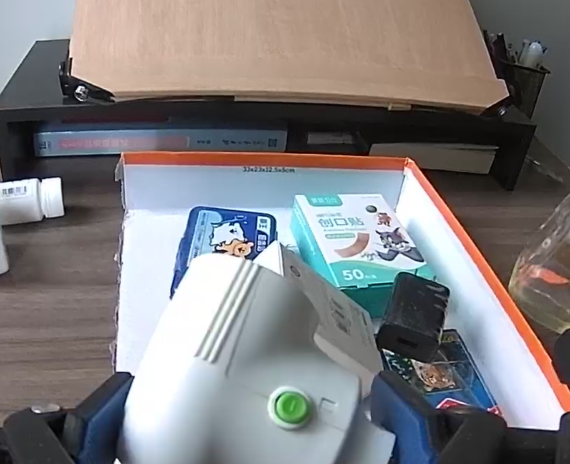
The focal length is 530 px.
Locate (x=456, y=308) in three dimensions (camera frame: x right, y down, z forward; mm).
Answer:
(115, 50, 343)

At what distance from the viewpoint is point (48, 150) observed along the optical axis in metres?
0.440

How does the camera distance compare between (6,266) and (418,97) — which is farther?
(418,97)

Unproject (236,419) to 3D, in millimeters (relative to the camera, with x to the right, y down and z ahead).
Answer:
(-10, 38, 105)

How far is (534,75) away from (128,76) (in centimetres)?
47.7

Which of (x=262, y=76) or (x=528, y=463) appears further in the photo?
(x=262, y=76)

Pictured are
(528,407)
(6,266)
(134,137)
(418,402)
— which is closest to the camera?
(418,402)

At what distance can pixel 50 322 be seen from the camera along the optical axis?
29.2 cm

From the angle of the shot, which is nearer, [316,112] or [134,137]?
[316,112]

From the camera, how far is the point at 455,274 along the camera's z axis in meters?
0.346

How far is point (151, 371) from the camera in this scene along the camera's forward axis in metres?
0.110

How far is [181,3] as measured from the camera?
412mm

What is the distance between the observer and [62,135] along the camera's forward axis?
0.436 metres

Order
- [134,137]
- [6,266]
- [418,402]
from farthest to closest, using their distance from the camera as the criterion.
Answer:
1. [134,137]
2. [6,266]
3. [418,402]

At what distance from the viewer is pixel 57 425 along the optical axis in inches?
3.71

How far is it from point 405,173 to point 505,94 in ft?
0.438

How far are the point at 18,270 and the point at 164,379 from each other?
0.868ft

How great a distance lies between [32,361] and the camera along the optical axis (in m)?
0.267

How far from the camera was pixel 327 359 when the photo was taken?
12.0 cm

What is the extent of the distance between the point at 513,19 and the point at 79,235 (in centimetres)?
59.6

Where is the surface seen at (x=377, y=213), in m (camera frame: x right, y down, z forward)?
(0.065, -0.013, 0.371)

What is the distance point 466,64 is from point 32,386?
0.440 m

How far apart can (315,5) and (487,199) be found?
239 mm
